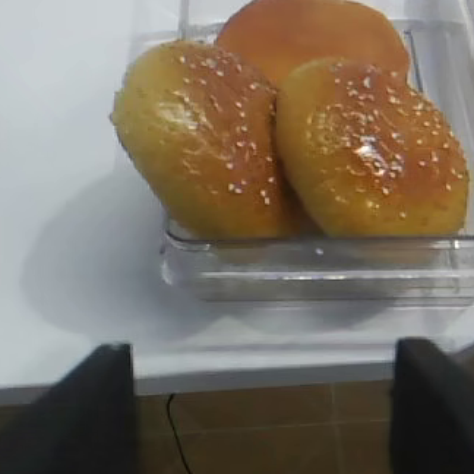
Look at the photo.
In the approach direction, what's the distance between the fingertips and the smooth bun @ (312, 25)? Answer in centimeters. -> Looks like 27 centimeters.
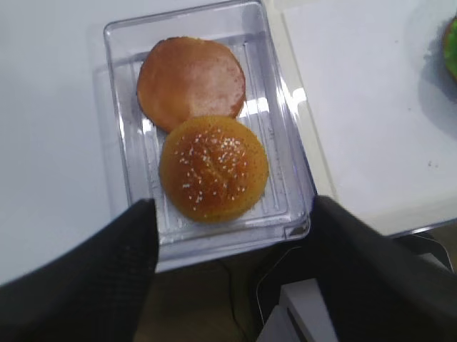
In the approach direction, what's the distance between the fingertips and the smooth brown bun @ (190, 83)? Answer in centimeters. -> Looks like 21 centimeters.
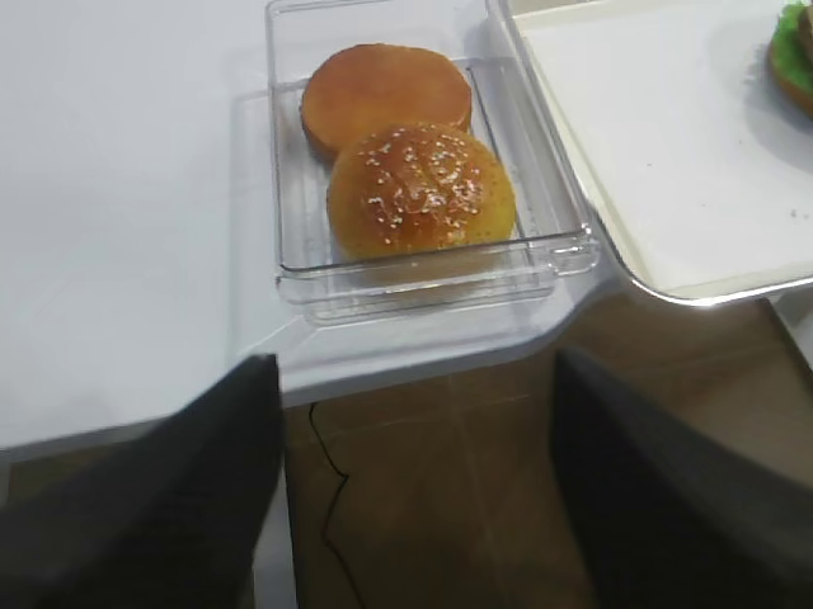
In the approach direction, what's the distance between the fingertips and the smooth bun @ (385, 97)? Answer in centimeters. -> Looks like 26 centimeters.
